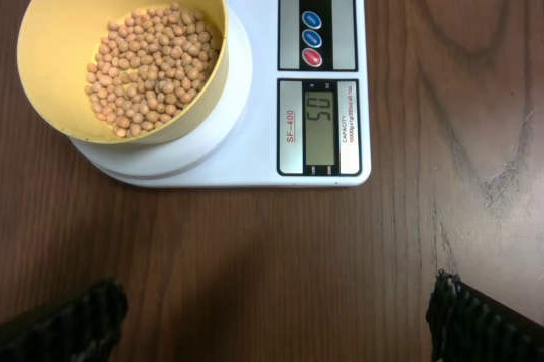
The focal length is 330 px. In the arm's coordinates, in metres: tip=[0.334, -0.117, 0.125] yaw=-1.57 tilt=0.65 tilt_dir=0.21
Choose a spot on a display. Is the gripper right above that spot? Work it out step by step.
Display: pixel (320, 145)
Where the gripper would land: (306, 266)
Error right in the picture ≈ 0.010 m
Error up in the picture ≈ 0.078 m
Picture right, in the arm's axes = (cos(yaw), sin(yaw)) = (cos(-1.57), sin(-1.57)) = (0.001, -1.000)
Picture up, in the arm's axes = (-sin(yaw), cos(yaw)) = (1.000, 0.001)
Move = error right * picture right + error up * picture up = 0.010 * (0.001, -1.000) + 0.078 * (1.000, 0.001) = (0.078, -0.010) m
Target = tip + move = (0.334, -0.117) + (0.078, -0.010) = (0.412, -0.127) m
Distance to move = sqrt(0.078^2 + (-0.010)^2) = 0.079 m
Lined up (within 0.02 m)? 0.079 >= 0.02, so no
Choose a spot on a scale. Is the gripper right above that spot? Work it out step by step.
Scale: pixel (280, 136)
Where the gripper would land: (306, 266)
Error right in the picture ≈ -0.016 m
Error up in the picture ≈ 0.084 m
Picture right, in the arm's axes = (cos(yaw), sin(yaw)) = (cos(-1.57), sin(-1.57)) = (0.001, -1.000)
Picture up, in the arm's axes = (-sin(yaw), cos(yaw)) = (1.000, 0.001)
Move = error right * picture right + error up * picture up = -0.016 * (0.001, -1.000) + 0.084 * (1.000, 0.001) = (0.084, 0.016) m
Target = tip + move = (0.334, -0.117) + (0.084, 0.016) = (0.418, -0.101) m
Distance to move = sqrt(0.084^2 + 0.016^2) = 0.086 m
Lined up (within 0.02 m)? 0.086 >= 0.02, so no
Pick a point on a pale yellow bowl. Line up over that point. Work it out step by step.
Pale yellow bowl: pixel (62, 30)
Where the gripper would land: (306, 266)
Error right in the picture ≈ -0.141 m
Error up in the picture ≈ 0.139 m
Picture right, in the arm's axes = (cos(yaw), sin(yaw)) = (cos(-1.57), sin(-1.57)) = (0.001, -1.000)
Picture up, in the arm's axes = (-sin(yaw), cos(yaw)) = (1.000, 0.001)
Move = error right * picture right + error up * picture up = -0.141 * (0.001, -1.000) + 0.139 * (1.000, 0.001) = (0.139, 0.141) m
Target = tip + move = (0.334, -0.117) + (0.139, 0.141) = (0.473, 0.024) m
Distance to move = sqrt(0.139^2 + 0.141^2) = 0.198 m
Lined up before moving (within 0.02 m)? 0.198 >= 0.02, so no
